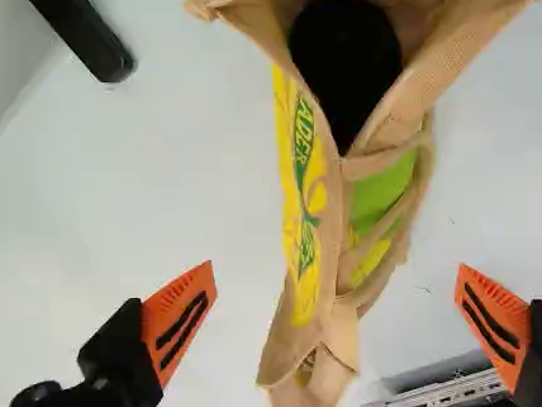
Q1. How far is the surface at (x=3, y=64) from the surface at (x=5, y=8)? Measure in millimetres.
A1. 101

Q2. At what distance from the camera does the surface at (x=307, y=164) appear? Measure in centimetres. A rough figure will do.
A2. 30

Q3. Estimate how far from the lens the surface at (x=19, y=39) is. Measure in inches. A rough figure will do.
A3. 25

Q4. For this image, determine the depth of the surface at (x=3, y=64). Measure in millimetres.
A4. 674

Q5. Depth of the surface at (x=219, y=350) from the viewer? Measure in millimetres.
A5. 794

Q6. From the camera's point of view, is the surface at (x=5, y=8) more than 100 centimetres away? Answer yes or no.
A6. no

